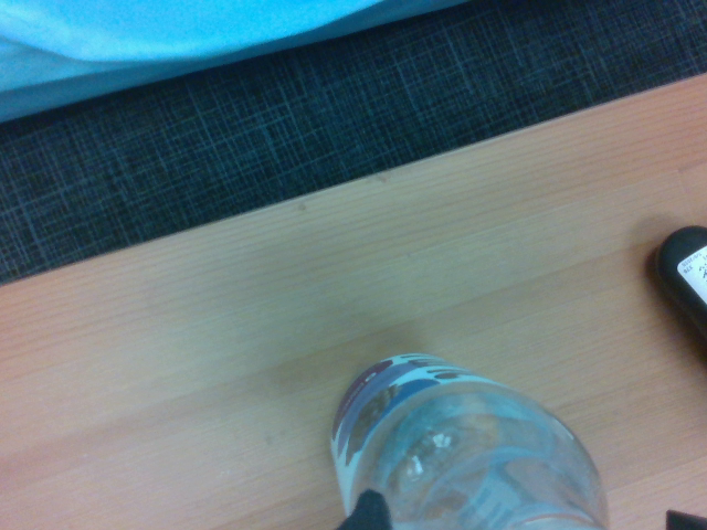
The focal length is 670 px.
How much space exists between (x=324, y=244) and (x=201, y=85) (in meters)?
0.55

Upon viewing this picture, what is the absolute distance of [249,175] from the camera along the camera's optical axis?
799 millimetres

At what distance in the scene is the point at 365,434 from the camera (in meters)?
0.22

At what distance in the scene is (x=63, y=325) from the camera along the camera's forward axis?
294 mm

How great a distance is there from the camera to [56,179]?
0.77 metres

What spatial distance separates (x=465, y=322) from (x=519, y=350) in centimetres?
2.9

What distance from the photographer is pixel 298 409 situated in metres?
0.30

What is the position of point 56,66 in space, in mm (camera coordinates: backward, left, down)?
(-487, 215, -138)

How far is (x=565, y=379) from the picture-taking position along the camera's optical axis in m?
0.32

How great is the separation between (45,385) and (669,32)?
0.85 meters

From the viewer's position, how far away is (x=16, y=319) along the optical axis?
0.956 feet

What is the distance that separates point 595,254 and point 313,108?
545mm

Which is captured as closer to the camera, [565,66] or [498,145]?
[498,145]

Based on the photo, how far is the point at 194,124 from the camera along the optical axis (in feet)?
2.59

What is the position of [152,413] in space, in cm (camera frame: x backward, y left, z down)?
(-29.6, 8.9, 6.8)

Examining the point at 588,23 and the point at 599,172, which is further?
the point at 588,23

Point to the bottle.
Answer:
(470, 452)
